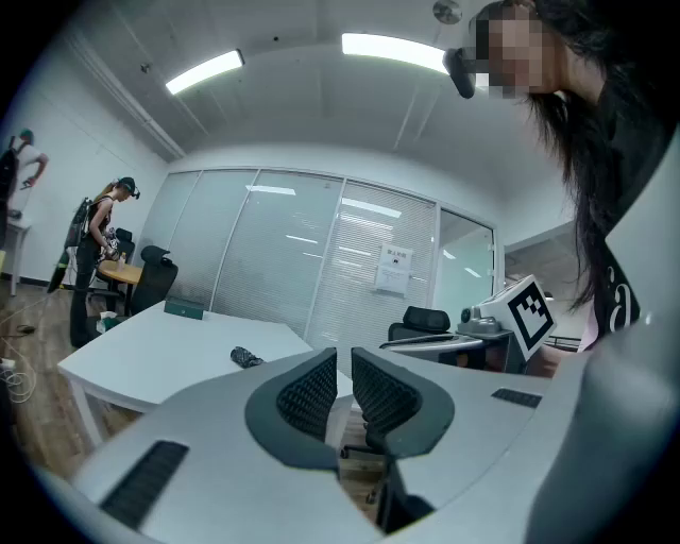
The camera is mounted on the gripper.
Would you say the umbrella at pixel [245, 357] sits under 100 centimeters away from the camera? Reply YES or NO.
YES.
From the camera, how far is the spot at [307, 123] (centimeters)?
About 177.2 centimeters.
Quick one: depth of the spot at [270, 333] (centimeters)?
About 99.8 centimeters.
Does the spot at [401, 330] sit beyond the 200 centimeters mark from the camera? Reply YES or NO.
NO.
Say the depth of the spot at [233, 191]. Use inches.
About 63.8 inches.
